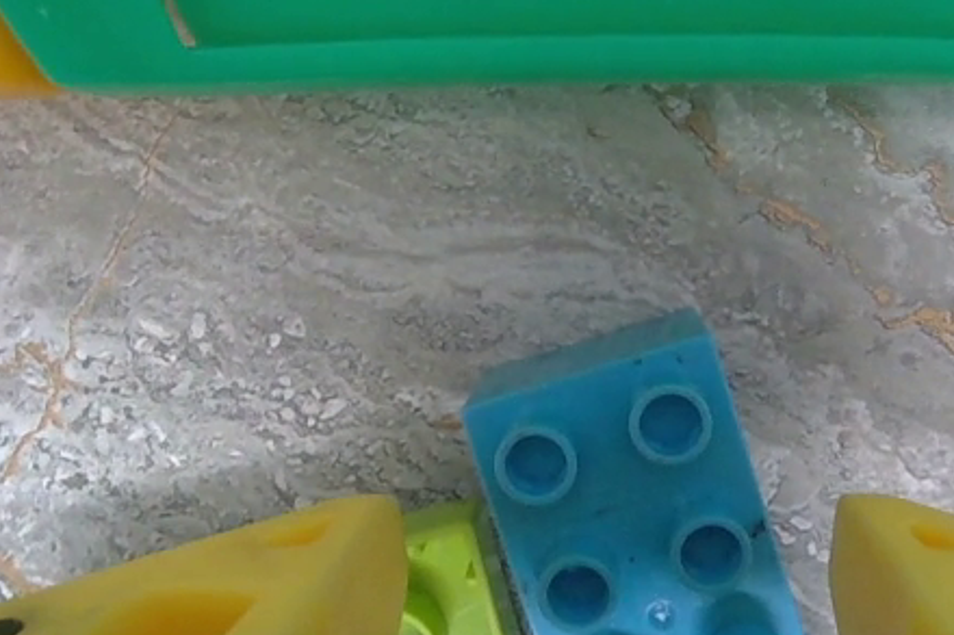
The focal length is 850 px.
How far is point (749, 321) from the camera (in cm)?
11.9
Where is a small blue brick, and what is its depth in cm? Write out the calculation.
Pixel: (629, 514)
Edges: (520, 598), (767, 522)
Size in pixels = sqrt((767 - 520)**2 + (598 - 522)**2) = 258 px
True size ~ 3.1 cm
Distance = focal length * true size / size in pixels = 850 * 3.1 / 258 = 10.2 cm
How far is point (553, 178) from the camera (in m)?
0.12
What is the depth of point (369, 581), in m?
0.08
